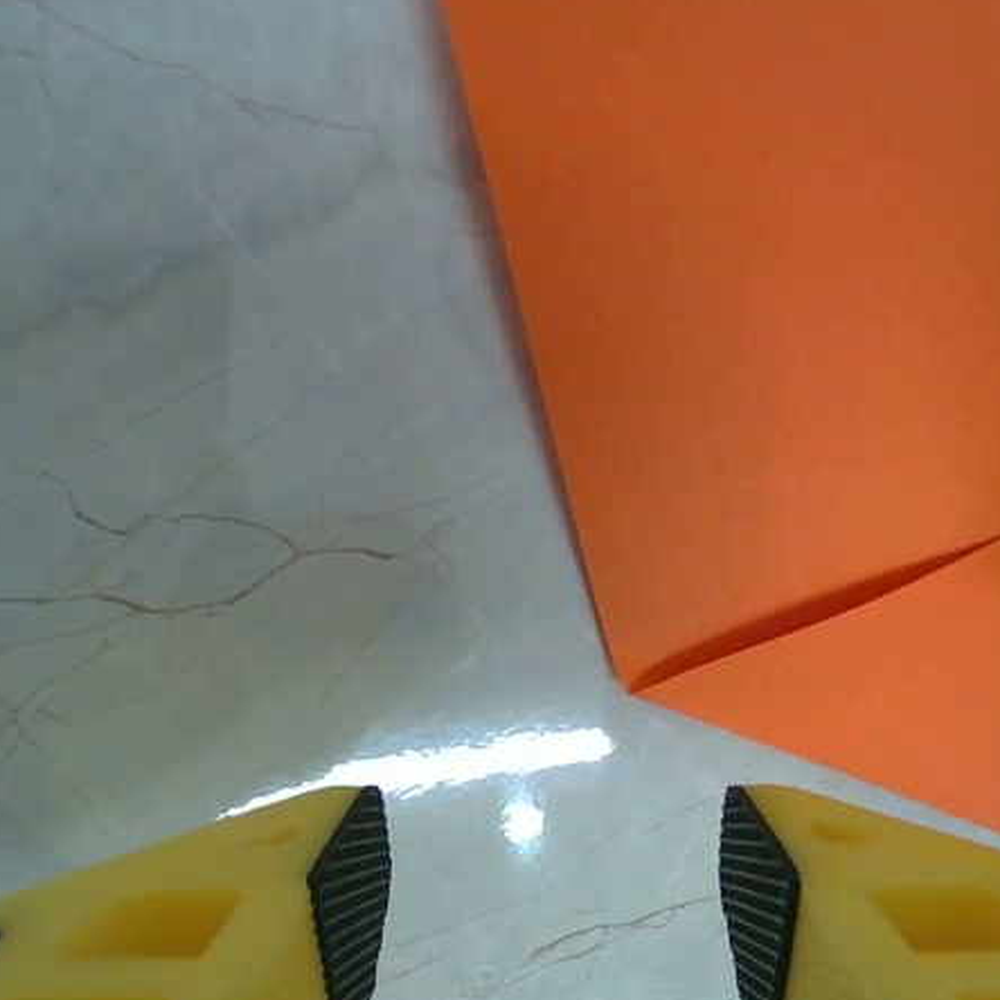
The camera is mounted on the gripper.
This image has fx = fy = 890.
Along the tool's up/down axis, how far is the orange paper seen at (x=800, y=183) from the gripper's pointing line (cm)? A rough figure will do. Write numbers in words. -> up: six centimetres
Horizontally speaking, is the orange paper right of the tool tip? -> yes
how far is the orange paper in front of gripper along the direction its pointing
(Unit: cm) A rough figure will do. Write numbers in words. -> six centimetres
